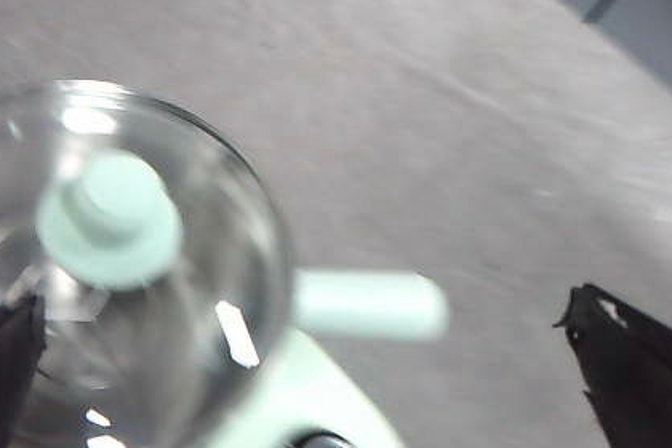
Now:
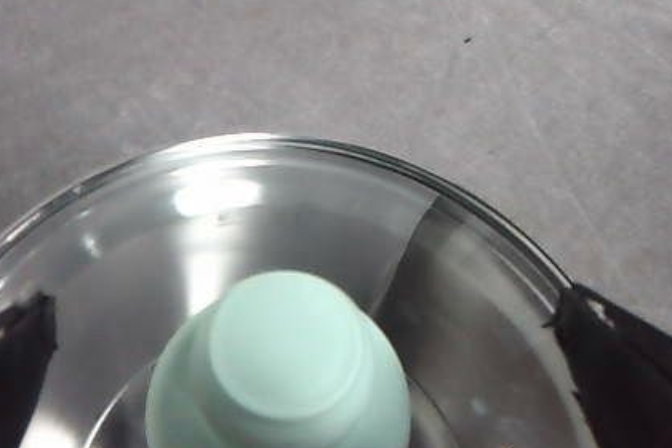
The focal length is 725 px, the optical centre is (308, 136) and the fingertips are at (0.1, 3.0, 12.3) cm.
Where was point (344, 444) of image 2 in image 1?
[146, 238]
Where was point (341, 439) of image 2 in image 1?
[145, 235]
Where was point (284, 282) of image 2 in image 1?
[129, 160]
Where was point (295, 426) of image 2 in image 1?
[126, 222]
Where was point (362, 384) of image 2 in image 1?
[159, 214]
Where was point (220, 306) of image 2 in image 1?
[93, 166]
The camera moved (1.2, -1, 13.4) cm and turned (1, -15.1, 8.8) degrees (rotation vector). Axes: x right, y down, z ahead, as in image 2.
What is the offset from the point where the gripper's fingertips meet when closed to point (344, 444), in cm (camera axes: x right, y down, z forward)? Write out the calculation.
Match in image 1: (146, 238)
Lens distortion: small
Without the rotation = (146, 238) rotated by (-1, 15.1, -8.8) degrees = (357, 257)
Shift in y = 257 - 444 = -187 px
Pixels from centre = 257 - 136 = 121 px
Depth = (focal length * move down - pixels from centre * move ahead) / shift = (725 * (-1) - 121 * 13.4) / (-187) = (-725 - 1621.4) / (-187) = -2346.4 / (-187) = 12.5 cm
Right of the camera = (x - centre x) * depth / focal length = (344 - 308) * 12.5 / 725 = 0.6 cm
Down from the camera = (y - centre y) * depth / focal length = (444 - 136) * 12.5 / 725 = 5.3 cm
Offset = (right, down, depth) - fingertips = (0.6, 5.3, 12.5) - (0.1, 3.0, 12.3) = (0.5, 2.3, 0.2) cm
Between the fingers? no
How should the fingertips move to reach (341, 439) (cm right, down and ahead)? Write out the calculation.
Match in image 1: (145, 235)
Lens distortion: small
Without the rotation = (145, 235) rotated by (-1, 15.1, -8.8) degrees = (355, 255)
Shift in y = 255 - 439 = -184 px
Pixels from centre = 255 - 136 = 119 px
Depth = (focal length * move down - pixels from centre * move ahead) / shift = (725 * (-1) - 119 * 13.4) / (-184) = (-725 - 1594.6) / (-184) = -2319.6 / (-184) = 12.6 cm
Right of the camera = (x - centre x) * depth / focal length = (341 - 308) * 12.6 / 725 = 0.6 cm
Down from the camera = (y - centre y) * depth / focal length = (439 - 136) * 12.6 / 725 = 5.3 cm
Offset = (right, down, depth) - fingertips = (0.6, 5.3, 12.6) - (0.1, 3.0, 12.3) = (0.5, 2.3, 0.3) cm
Between the fingers? no
